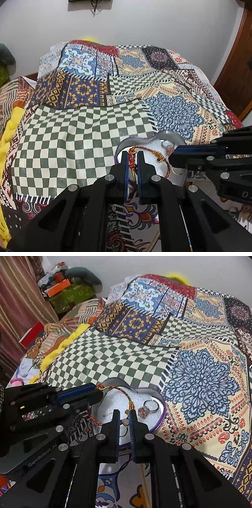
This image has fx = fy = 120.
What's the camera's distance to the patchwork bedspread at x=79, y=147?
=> 171 mm.
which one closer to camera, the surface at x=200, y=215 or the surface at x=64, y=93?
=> The surface at x=200, y=215.
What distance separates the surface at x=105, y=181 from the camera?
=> 76 mm.
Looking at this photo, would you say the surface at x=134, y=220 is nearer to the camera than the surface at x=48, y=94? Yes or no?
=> Yes.
